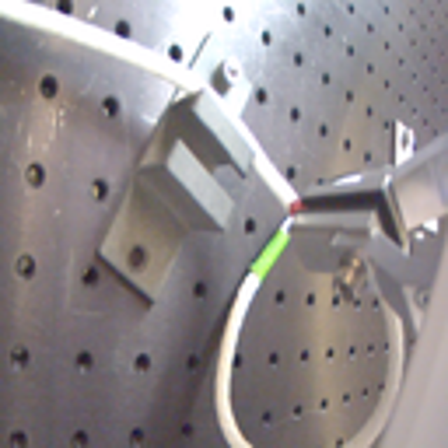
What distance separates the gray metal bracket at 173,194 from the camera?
roughly 5.1 inches
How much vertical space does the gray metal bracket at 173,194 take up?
roughly 1.1 inches
